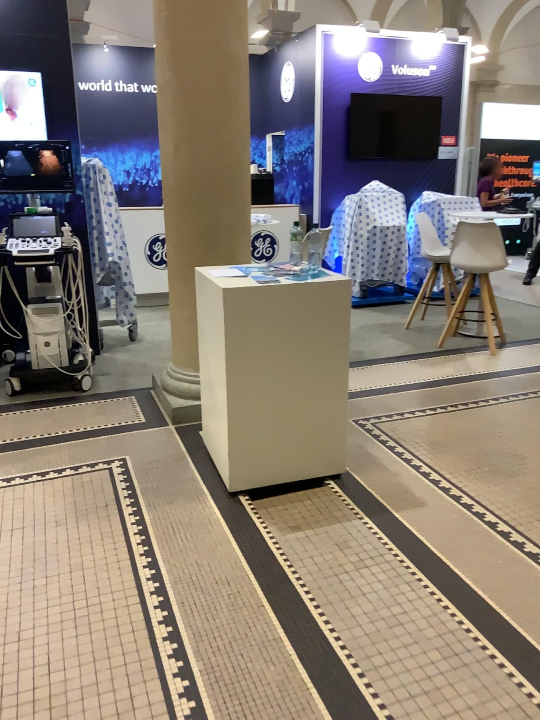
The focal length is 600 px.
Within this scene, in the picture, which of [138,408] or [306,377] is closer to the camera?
[306,377]

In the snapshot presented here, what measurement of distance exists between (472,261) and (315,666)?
378cm

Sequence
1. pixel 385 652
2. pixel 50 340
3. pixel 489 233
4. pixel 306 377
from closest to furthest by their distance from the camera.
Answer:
pixel 385 652 < pixel 306 377 < pixel 50 340 < pixel 489 233

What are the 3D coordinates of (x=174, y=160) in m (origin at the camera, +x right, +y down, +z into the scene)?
(-0.53, -1.07, 3.33)

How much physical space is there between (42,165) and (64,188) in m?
0.20

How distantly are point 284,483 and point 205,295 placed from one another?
98cm

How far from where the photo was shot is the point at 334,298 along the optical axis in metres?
2.68

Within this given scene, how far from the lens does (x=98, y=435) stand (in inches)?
135

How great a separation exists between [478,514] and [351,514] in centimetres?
55

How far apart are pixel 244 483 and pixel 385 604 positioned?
92 centimetres

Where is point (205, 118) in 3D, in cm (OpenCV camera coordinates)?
(-35, -130, 332)

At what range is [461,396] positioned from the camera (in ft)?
13.0

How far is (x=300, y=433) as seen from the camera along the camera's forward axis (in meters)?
2.82

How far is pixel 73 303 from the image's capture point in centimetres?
413

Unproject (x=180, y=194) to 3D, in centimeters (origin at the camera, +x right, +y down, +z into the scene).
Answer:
(-50, -90, 340)

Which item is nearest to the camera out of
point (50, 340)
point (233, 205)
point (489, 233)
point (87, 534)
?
point (87, 534)

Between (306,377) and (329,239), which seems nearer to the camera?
(306,377)

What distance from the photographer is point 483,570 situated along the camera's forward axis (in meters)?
2.24

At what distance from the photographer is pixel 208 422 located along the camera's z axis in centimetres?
308

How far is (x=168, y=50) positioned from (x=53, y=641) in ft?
9.20

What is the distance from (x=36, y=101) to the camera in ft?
14.1

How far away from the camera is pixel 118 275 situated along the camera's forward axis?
4980 mm

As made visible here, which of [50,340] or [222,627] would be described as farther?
[50,340]
